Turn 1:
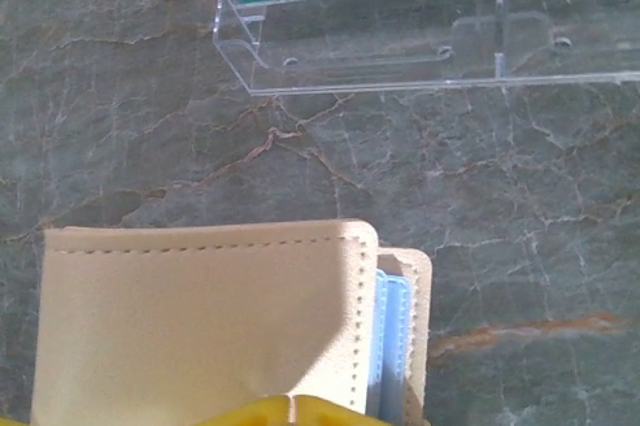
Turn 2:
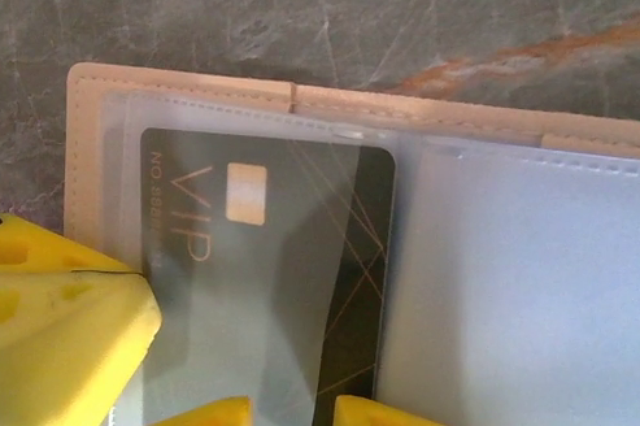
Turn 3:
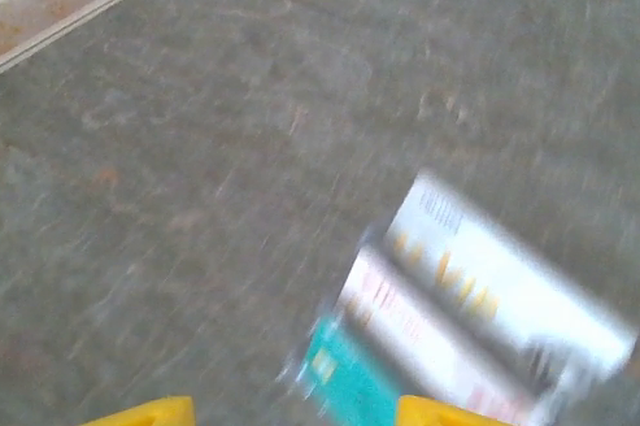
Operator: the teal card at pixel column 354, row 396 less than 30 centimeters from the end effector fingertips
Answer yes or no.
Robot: Yes
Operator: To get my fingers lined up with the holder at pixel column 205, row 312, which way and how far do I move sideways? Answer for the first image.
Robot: Left by 1.6 centimeters
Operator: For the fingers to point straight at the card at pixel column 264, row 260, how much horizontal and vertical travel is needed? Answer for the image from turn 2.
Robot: Left by 0.6 centimeters and up by 2.4 centimeters
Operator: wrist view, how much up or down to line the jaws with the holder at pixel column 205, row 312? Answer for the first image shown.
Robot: Up by 2.0 centimeters
